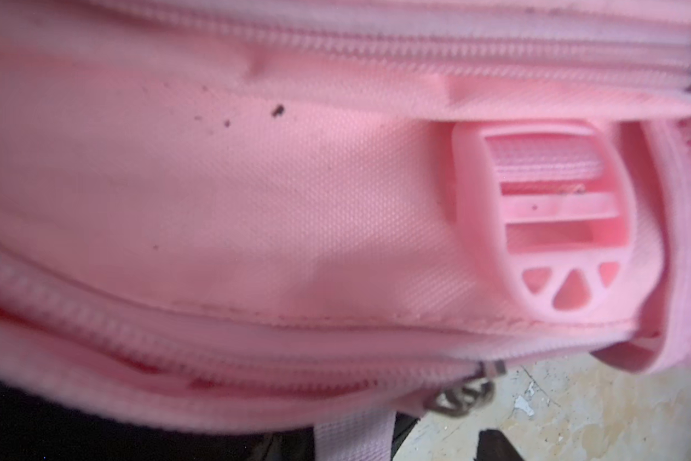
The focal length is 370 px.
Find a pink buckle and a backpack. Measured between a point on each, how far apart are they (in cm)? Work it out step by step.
Pink buckle: at (546, 203), depth ≈ 7.7 cm
Backpack: at (243, 183), depth ≈ 7.5 cm
Difference in the image plane ≈ 6.3 cm
Depth difference = 7.7 - 7.5 = 0.2 cm
Total distance = sqrt(difference in the image plane^2 + depth difference^2) = sqrt(6.3^2 + 0.2^2) = 6.3 cm
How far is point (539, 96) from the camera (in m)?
0.07
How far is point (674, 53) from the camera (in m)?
0.07
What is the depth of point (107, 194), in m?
0.07
